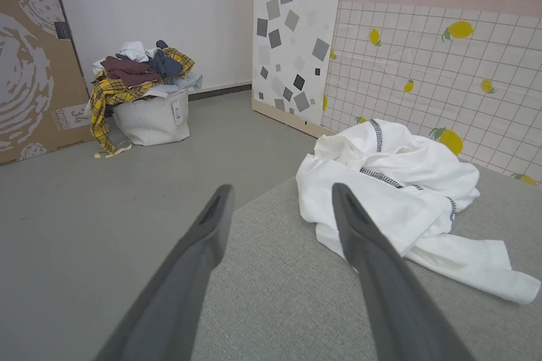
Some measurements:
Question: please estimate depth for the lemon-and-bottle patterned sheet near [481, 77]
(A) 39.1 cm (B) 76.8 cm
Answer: (B) 76.8 cm

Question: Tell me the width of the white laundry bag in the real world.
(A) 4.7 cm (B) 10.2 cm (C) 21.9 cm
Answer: (C) 21.9 cm

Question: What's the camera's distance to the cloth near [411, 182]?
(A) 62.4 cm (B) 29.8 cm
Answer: (B) 29.8 cm

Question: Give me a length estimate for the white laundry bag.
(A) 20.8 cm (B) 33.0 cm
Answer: (B) 33.0 cm

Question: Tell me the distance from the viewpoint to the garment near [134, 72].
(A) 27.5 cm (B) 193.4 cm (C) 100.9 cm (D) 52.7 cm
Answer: (C) 100.9 cm

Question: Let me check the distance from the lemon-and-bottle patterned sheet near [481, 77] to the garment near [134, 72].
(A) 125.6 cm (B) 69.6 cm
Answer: (A) 125.6 cm

